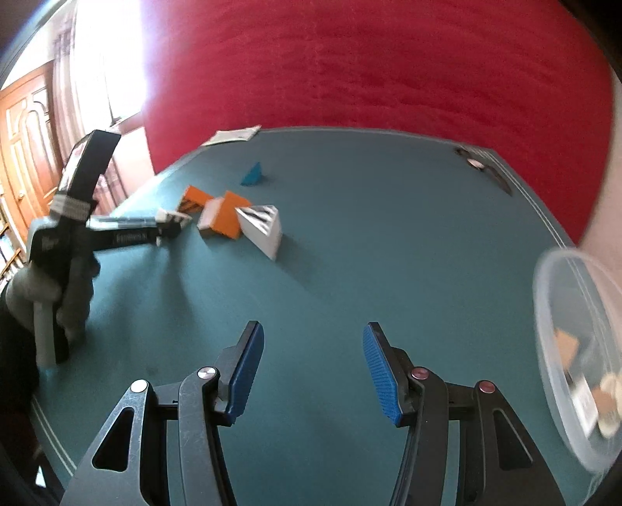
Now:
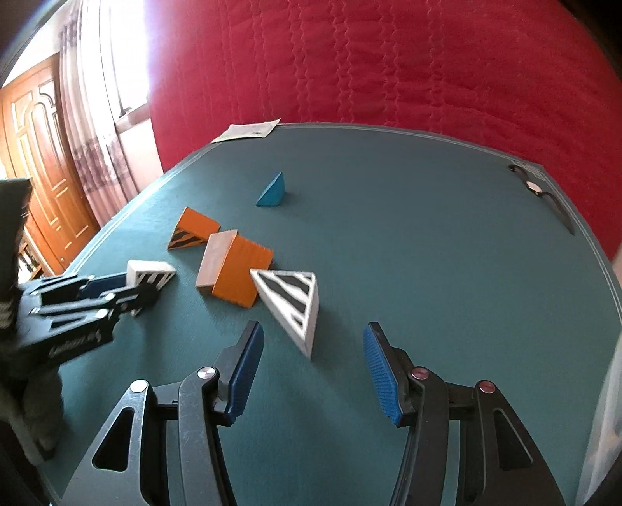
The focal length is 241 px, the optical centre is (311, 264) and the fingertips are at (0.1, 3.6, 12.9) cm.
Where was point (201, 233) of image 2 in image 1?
[200, 201]
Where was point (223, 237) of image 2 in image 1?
[217, 200]
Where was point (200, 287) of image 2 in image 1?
[203, 230]
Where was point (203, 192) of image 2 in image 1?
[198, 179]
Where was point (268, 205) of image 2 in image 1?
[249, 184]
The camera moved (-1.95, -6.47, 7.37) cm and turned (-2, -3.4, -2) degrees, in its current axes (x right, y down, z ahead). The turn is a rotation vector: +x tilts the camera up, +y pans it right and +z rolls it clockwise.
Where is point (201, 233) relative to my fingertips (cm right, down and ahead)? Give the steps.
Same point in image 1: (200, 201)
Lens distortion: too large to triangulate
Depth by eye: about 20.7 cm
Right of the camera: about -10.3 cm
Down from the camera: about -2.9 cm
From the fingertips = (right, down, depth) - fingertips = (-10.3, -2.9, 20.7) - (0.1, 3.6, 12.9) = (-10.4, -6.5, 7.8) cm
Between the fingers? no
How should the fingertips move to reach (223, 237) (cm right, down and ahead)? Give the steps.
Same point in image 1: (217, 200)
Lens distortion: too large to triangulate
Depth by eye: about 19.3 cm
Right of the camera: about -7.5 cm
Down from the camera: about -2.3 cm
From the fingertips = (right, down, depth) - fingertips = (-7.5, -2.3, 19.3) - (0.1, 3.6, 12.9) = (-7.6, -5.9, 6.4) cm
Between the fingers? no
